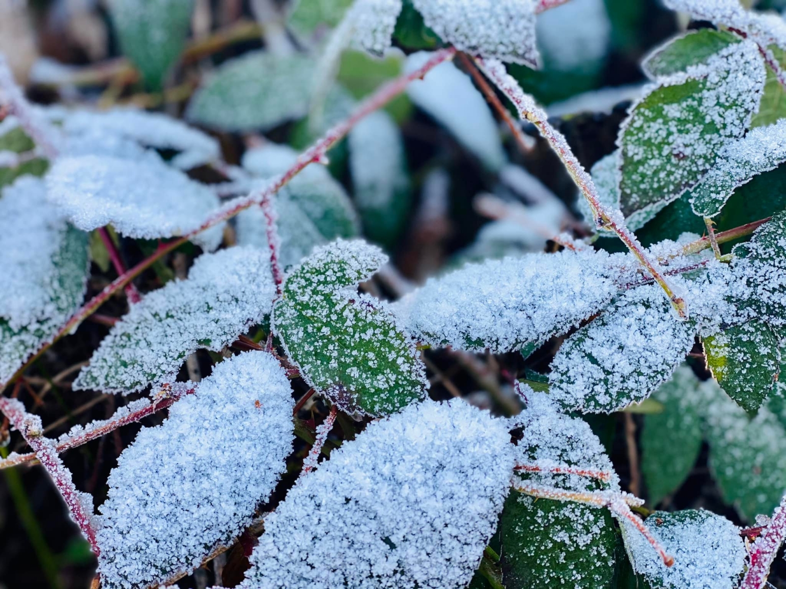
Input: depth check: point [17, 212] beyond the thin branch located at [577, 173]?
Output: Yes
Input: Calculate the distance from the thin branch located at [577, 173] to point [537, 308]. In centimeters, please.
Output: Roughly 2.7 centimeters
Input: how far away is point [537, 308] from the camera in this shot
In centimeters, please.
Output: Roughly 15.1 centimeters
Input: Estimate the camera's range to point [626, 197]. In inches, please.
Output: Roughly 6.4 inches
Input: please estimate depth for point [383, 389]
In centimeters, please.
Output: Roughly 15.2 centimeters
